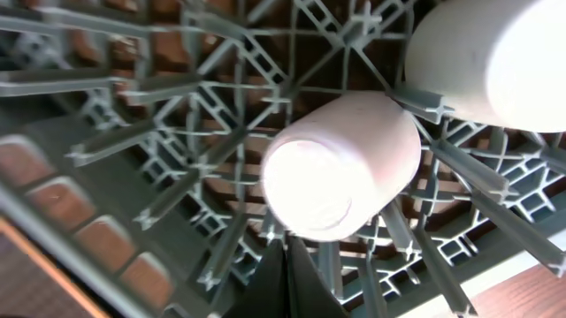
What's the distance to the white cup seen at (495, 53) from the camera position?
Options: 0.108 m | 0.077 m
0.108 m
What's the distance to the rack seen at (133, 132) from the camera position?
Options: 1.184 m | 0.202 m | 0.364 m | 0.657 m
0.202 m
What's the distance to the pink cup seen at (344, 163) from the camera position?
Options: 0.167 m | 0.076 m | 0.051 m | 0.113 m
0.113 m
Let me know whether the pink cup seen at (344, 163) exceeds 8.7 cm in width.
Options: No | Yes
No
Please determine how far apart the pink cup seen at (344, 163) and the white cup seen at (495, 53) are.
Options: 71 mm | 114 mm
71 mm
